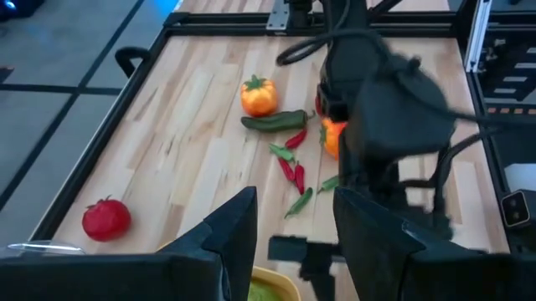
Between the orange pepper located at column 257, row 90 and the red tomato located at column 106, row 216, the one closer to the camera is the red tomato.
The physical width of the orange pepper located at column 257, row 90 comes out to 6.8 cm.
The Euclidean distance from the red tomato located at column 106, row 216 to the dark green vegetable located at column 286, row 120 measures 34.1 cm.
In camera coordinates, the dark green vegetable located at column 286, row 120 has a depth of 51.4 cm.
